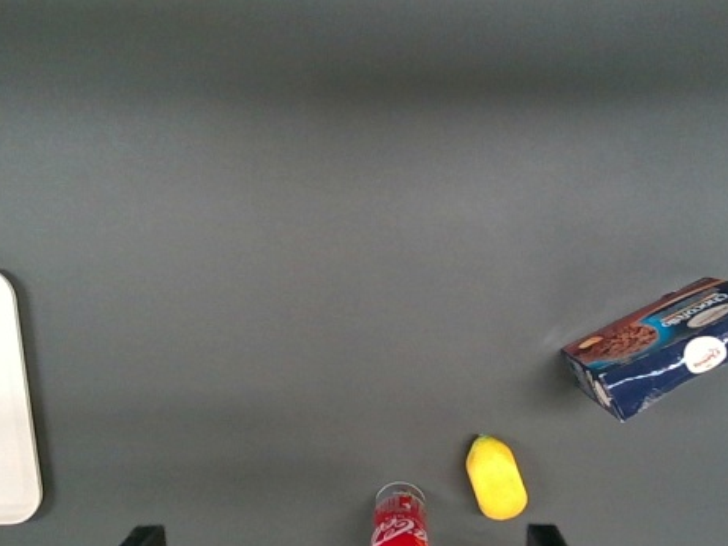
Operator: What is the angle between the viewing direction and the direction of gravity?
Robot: approx. 3°
